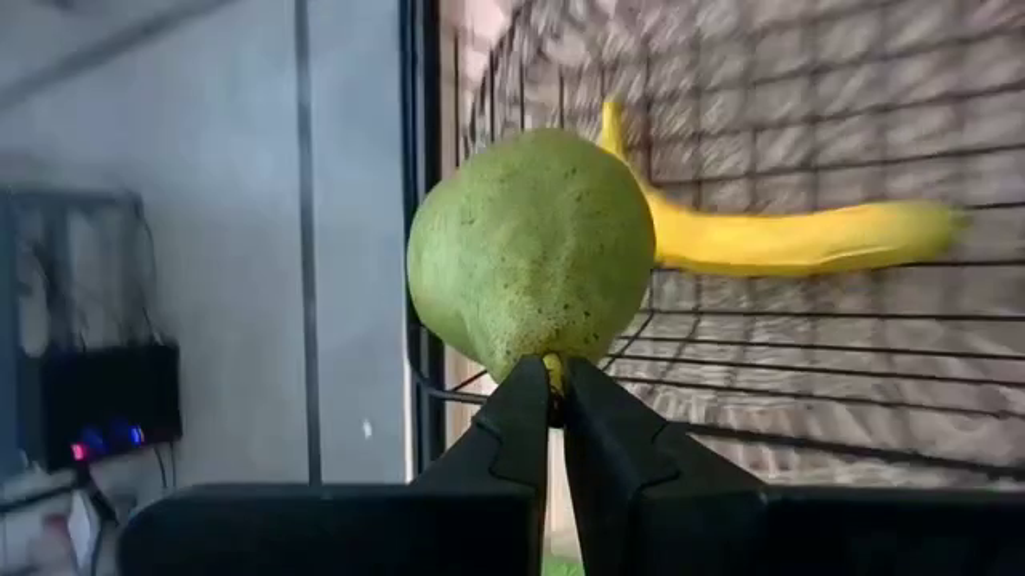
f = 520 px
The estimated width of the green avocado located at (532, 253) is 6.1 centimeters.
Ranking the green avocado located at (532, 253) and the yellow fruit located at (876, 234) by depth, the farther comes out as the yellow fruit.
The 3D distance between the yellow fruit located at (876, 234) and the green avocado located at (532, 253) comes to 20.3 centimeters.
